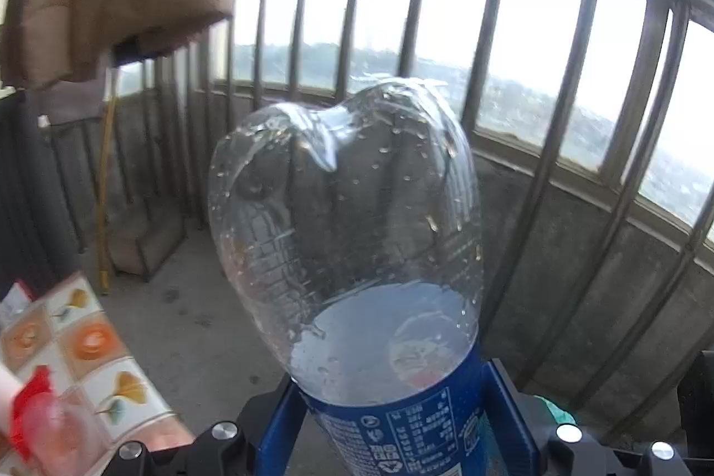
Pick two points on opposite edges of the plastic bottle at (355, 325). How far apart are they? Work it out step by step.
Real size: about 5.7 cm
Edge pixels: (268, 345), (481, 298)
Size in the image = sqrt((481 - 268)^2 + (345 - 298)^2) = 218 px
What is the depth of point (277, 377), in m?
0.780
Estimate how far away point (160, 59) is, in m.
0.915
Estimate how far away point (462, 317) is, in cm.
8.2
